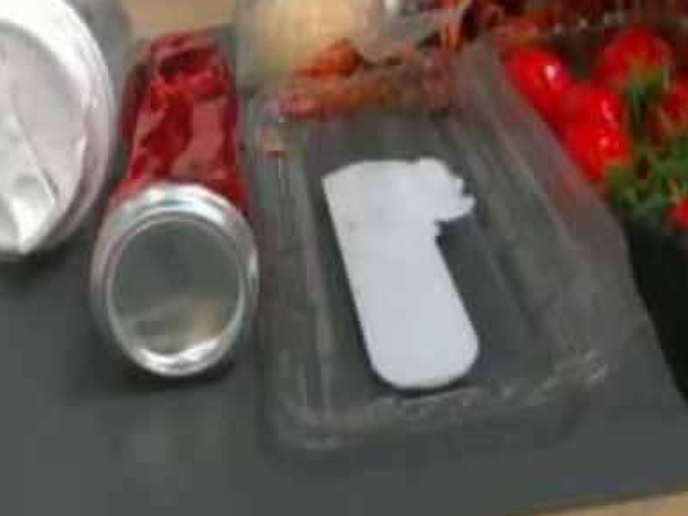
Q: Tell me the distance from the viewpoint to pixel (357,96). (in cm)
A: 43.2
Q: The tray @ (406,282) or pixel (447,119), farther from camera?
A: pixel (447,119)
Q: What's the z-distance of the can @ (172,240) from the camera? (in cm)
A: 27.2
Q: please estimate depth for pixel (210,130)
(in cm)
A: 30.9
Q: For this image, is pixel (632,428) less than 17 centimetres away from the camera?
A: no
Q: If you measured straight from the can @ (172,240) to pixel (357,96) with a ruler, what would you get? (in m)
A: 0.180
